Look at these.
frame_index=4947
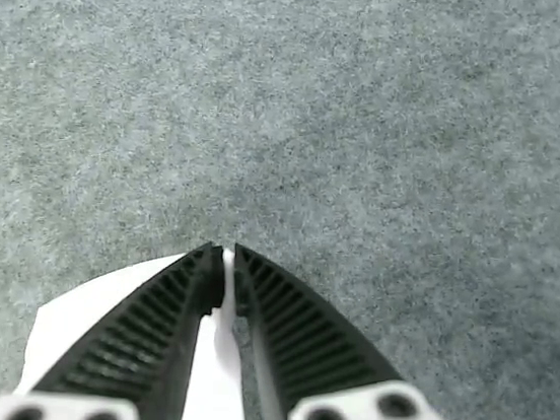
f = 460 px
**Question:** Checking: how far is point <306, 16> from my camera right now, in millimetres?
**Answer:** 210 mm

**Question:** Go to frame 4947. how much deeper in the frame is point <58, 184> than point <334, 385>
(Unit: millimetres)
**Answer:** 130 mm

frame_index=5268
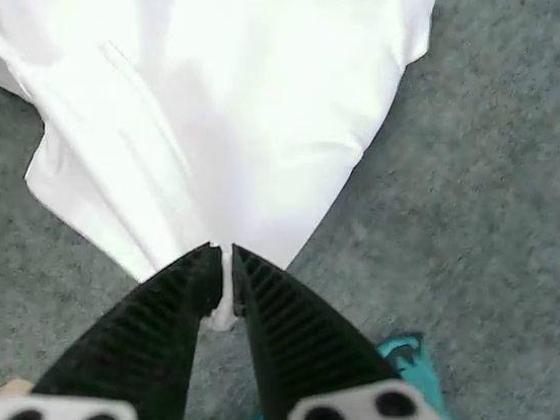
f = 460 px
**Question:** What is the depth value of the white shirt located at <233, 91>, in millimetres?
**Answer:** 233 mm

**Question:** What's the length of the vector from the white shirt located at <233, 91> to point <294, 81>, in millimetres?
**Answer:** 33 mm

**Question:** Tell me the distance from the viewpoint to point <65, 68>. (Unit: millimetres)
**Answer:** 211 mm

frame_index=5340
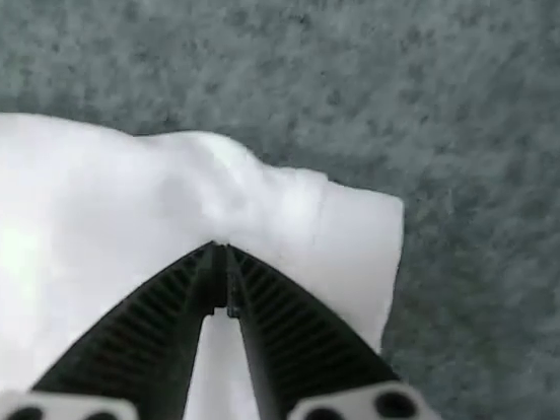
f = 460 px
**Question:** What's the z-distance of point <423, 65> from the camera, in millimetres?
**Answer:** 107 mm

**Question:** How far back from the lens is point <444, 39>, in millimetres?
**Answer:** 106 mm

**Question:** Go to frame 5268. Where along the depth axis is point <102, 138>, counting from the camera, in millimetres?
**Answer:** 208 mm

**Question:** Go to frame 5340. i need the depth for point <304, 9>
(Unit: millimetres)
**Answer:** 102 mm

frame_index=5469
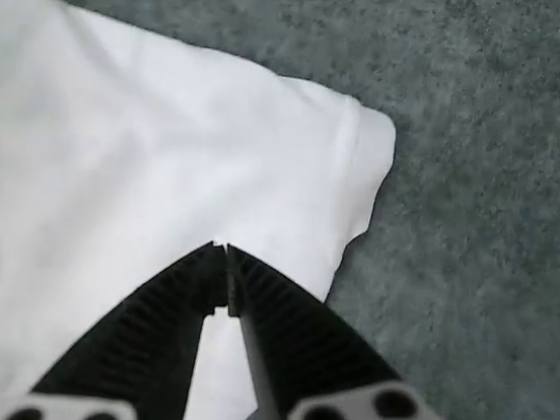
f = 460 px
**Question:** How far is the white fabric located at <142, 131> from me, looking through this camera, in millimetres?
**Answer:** 201 mm

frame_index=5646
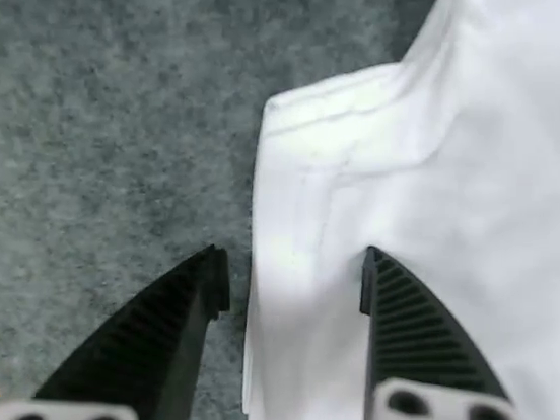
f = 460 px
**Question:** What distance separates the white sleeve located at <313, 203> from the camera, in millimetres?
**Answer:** 112 mm

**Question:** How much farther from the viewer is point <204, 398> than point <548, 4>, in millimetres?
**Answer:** 73 mm

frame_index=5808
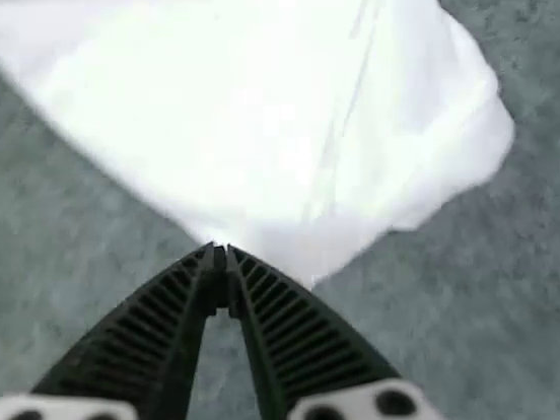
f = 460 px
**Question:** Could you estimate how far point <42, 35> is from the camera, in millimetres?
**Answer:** 147 mm

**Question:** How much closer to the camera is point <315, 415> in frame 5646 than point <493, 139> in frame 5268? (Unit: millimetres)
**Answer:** 124 mm

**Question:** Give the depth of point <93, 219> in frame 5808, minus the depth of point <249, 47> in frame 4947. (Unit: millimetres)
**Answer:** -38 mm

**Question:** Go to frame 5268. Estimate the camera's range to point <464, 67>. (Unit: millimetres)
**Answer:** 268 mm

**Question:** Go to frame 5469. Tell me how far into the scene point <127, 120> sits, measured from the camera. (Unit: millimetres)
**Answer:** 200 mm

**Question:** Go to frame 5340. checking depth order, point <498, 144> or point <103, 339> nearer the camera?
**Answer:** point <103, 339>

